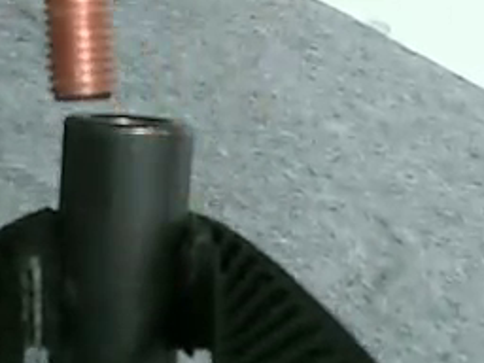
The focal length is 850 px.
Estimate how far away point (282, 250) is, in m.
0.313
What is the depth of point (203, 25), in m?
0.444
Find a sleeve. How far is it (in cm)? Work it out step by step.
Location: (123, 169)
Endpoints: (53, 244), (179, 255)
Size in pixels = √((179 - 53)² + (255 - 244)²) = 126 px
True size ≈ 1.8 cm
Distance = focal length × true size / size in pixels = 850 × 1.8 / 126 = 12.1 cm
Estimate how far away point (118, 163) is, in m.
0.120
